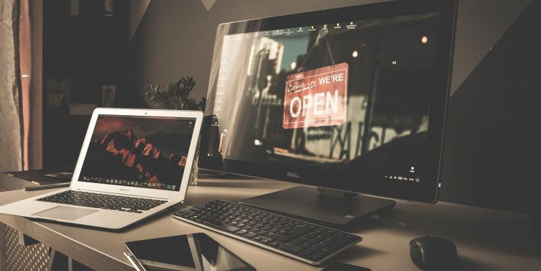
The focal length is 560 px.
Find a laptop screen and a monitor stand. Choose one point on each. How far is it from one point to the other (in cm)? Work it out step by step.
Laptop screen: at (138, 152), depth ≈ 139.2 cm
Monitor stand: at (320, 205), depth ≈ 124.4 cm
Difference across the image ≈ 45.7 cm
Depth difference = 139.2 - 124.4 = 14.8 cm
Total distance = √(difference across the image² + depth difference²) = √(45.7² + 14.8²) = 48.0 cm
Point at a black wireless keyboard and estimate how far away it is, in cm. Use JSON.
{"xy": [270, 230], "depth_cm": 103.4}
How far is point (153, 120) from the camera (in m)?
1.42
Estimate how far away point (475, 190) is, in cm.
139.1
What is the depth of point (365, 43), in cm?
121.0
